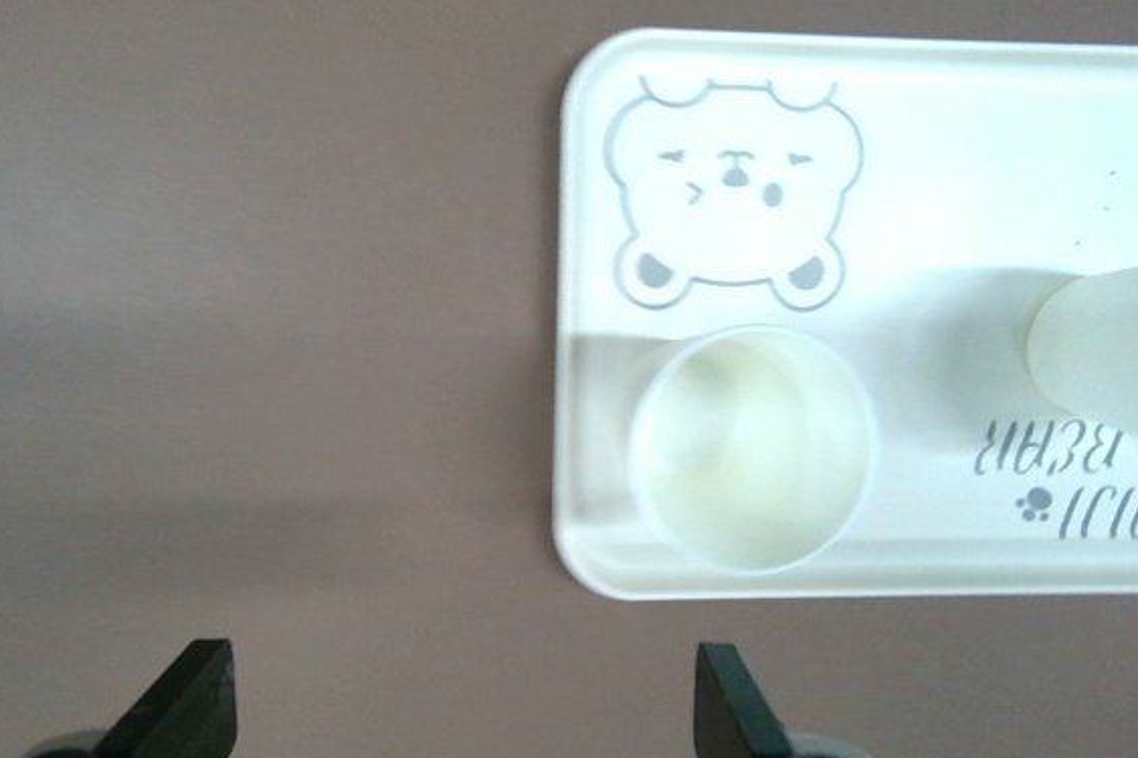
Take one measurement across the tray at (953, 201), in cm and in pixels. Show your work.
Physical size ~ 22.3 cm
Opposite edges: (854, 39), (854, 595)
Apparent size = 595 - 39 = 556 px
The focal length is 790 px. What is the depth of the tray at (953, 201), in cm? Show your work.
Distance from the camera = focal length * physical size / apparent size = 790 * 22.3 / 556 = 31.7 cm
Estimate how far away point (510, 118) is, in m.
0.30
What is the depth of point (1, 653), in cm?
31.4
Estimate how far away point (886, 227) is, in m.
0.31
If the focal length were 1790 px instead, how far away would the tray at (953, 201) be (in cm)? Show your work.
Distance from the camera = focal length * physical size / apparent size = 1790 * 22.3 / 556 = 71.8 cm
